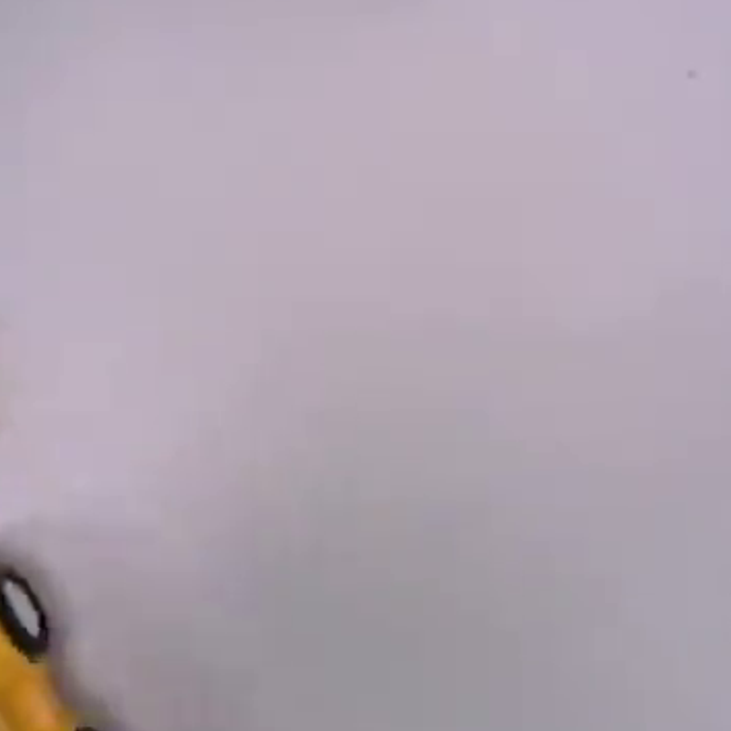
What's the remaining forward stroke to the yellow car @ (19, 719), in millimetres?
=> 60 mm
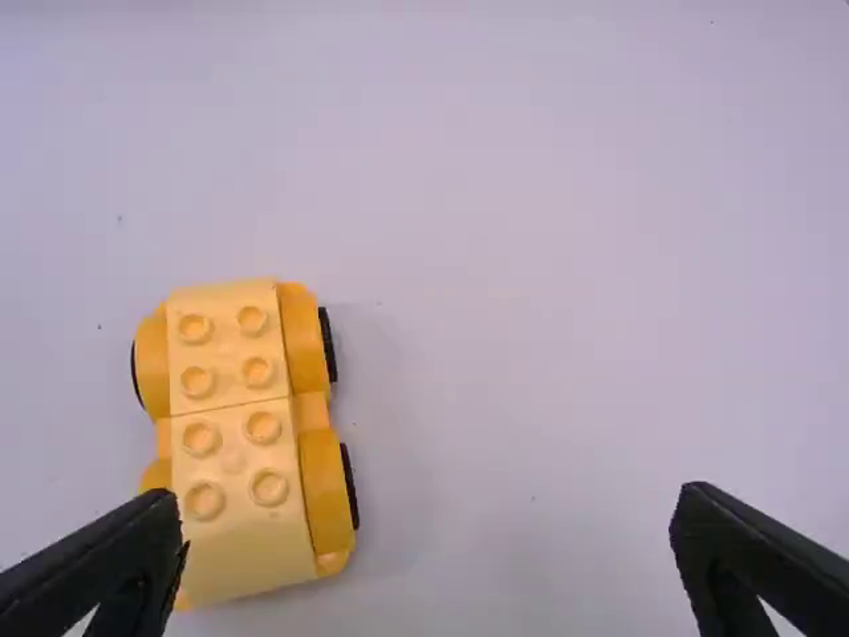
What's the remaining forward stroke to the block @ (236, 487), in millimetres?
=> 32 mm
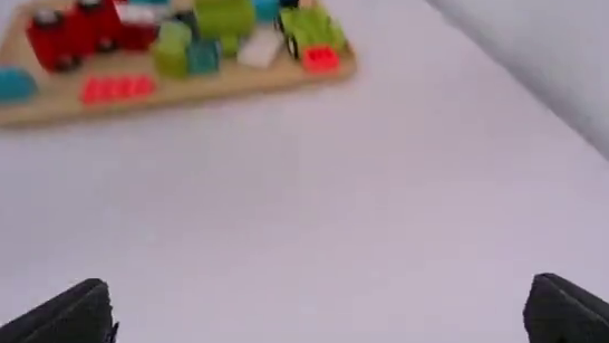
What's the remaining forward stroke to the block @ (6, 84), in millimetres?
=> 317 mm
